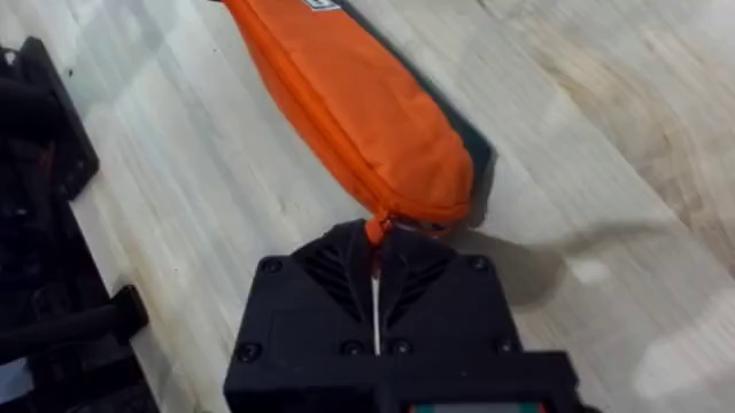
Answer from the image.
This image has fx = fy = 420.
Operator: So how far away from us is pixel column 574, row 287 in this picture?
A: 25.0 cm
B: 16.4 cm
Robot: A
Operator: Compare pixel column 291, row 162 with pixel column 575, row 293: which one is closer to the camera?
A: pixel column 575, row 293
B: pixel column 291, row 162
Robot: A
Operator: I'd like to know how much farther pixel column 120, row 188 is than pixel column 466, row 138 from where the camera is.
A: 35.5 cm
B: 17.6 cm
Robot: B
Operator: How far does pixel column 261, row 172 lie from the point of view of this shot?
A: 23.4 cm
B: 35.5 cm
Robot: B
